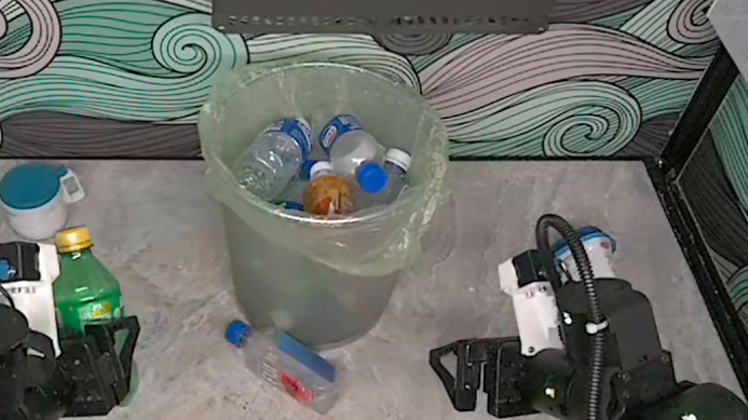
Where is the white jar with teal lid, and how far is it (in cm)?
(36, 197), 109.5 cm
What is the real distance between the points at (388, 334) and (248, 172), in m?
0.310
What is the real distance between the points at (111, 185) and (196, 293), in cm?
25.6
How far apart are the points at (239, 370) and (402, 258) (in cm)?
28.9
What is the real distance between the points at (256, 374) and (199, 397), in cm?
7.7
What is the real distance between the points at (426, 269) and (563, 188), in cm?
28.2
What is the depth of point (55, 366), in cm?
60.0
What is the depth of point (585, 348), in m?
0.600
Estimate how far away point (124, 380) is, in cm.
63.7
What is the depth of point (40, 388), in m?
0.579
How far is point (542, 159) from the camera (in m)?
1.257
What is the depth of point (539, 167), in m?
1.241
